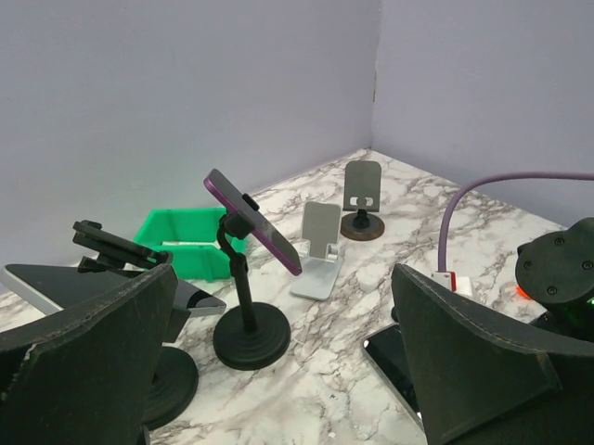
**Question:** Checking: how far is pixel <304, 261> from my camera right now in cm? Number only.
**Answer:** 65.9

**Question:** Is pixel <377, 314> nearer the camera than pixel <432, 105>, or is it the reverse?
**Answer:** pixel <377, 314>

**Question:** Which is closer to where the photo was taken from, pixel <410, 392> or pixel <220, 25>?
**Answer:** pixel <410, 392>

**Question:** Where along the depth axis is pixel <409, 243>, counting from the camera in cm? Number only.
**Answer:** 69.2

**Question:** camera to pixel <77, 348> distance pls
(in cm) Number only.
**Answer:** 8.3

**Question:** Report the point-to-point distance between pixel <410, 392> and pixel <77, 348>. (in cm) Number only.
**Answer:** 44.0

